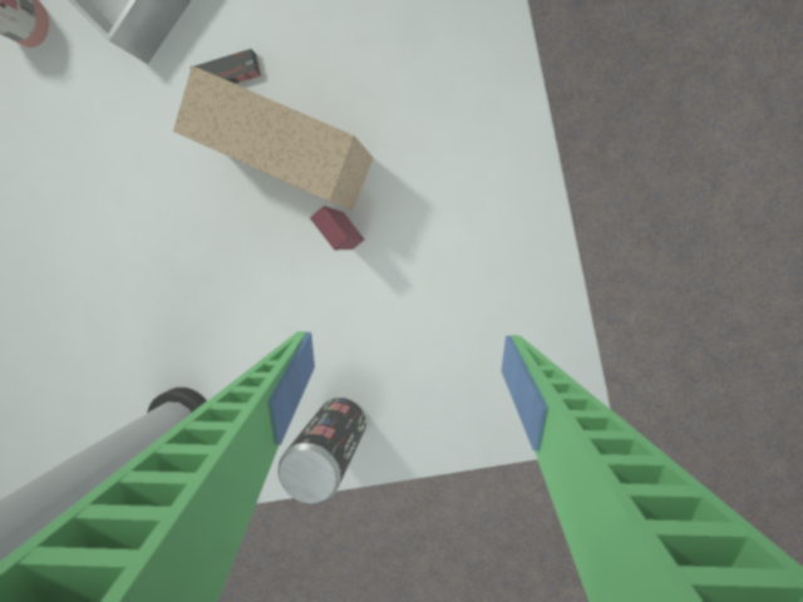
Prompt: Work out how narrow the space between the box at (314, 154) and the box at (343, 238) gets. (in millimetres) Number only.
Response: 6

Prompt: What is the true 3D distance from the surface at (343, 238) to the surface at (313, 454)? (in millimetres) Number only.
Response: 216

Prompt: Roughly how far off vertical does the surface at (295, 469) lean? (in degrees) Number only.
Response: 90

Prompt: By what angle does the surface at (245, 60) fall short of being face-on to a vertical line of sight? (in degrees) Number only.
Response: 1

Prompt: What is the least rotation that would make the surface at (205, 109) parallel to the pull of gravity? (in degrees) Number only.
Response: 90

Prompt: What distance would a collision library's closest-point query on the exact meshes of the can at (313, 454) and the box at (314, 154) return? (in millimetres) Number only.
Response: 237

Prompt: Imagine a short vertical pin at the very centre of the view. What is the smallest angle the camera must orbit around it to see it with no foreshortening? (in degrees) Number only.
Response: 79

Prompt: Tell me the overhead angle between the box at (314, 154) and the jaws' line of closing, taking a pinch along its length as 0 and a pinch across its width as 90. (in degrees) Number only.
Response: 23

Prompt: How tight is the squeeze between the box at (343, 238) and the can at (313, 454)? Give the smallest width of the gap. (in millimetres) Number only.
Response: 190

